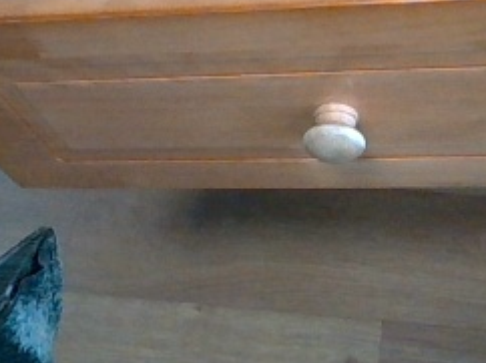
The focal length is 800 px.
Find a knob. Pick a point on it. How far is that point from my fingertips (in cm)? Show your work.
Where the fingertips would meet: pixel (369, 248), depth ≈ 10.0 cm
Knob: pixel (334, 141), depth ≈ 31.6 cm
Forward = object depth − fingertip depth = 31.6 − 10.0 = 21.6 cm
Right of the fingertips ≈ 0.3 cm
Down from the fingertips ≈ 0.6 cm
Total distance = √(forward² + right² + down²) = √(21.6² + 0.3² + 0.6²) = 21.6 cm
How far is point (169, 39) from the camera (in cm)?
30.0
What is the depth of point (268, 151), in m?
0.37
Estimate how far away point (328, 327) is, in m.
0.62
